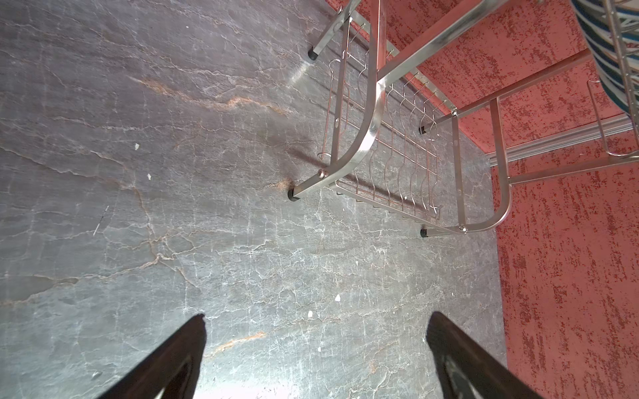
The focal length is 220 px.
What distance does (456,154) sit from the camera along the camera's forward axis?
43.7cm

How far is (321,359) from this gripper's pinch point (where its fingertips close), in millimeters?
242

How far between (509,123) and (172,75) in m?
0.841

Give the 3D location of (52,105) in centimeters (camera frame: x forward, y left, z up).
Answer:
(18.7, 22.2, 7.2)

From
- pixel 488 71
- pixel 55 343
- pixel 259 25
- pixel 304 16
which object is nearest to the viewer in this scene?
pixel 55 343

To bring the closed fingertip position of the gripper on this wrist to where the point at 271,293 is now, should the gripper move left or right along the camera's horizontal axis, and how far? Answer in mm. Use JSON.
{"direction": "left", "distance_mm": 55}

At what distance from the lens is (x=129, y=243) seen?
0.658ft

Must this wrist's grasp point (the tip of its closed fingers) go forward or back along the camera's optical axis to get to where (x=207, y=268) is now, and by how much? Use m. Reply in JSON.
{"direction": "forward", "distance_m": 0.137}

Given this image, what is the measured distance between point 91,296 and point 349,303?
284 mm

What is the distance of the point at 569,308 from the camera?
578 millimetres

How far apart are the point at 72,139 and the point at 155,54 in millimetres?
114

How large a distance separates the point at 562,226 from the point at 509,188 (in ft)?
1.571

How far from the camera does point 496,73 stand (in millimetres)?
522

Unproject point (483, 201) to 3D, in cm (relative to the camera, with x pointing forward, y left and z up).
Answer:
(67.9, -50.2, -1.1)

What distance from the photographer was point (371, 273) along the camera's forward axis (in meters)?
0.366

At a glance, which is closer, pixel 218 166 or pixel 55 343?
pixel 55 343

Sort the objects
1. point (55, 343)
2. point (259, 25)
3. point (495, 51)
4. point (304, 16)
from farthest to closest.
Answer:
point (495, 51) → point (304, 16) → point (259, 25) → point (55, 343)

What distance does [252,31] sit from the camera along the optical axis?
31.3 cm

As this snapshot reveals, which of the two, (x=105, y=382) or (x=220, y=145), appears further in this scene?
(x=220, y=145)

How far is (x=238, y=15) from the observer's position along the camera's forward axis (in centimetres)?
30.6

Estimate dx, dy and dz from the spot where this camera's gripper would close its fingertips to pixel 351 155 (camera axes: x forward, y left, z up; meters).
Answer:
(0.109, -0.031, 0.087)

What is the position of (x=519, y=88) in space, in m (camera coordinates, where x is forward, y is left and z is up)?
(0.386, -0.349, 0.176)

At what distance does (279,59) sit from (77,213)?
0.289 m

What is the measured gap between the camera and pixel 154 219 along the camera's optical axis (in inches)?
8.40

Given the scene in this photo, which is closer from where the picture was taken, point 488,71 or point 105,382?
point 105,382

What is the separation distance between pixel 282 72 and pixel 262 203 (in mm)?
188

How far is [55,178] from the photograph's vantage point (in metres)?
0.181
